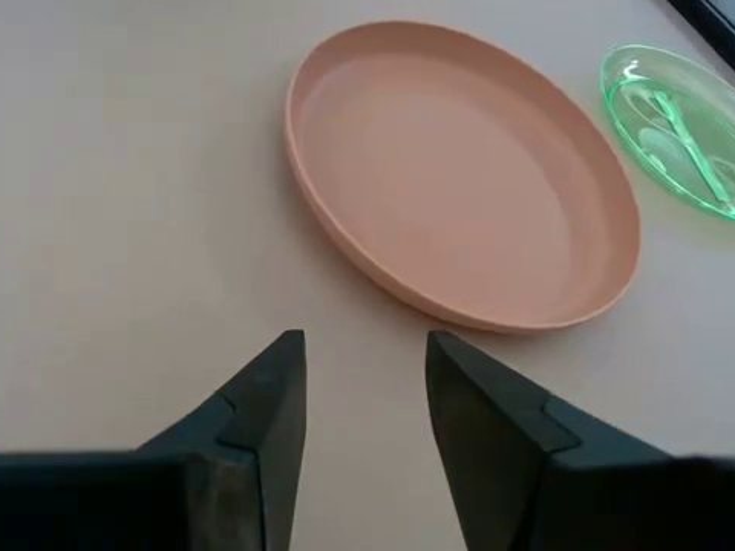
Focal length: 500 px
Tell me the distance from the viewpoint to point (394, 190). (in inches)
9.4 inches
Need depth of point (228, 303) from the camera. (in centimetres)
18.2 centimetres
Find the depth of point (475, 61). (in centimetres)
29.9 centimetres
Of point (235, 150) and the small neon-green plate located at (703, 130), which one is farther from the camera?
the small neon-green plate located at (703, 130)
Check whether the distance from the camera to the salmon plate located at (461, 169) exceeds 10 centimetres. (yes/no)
yes
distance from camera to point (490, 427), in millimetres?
78 millimetres
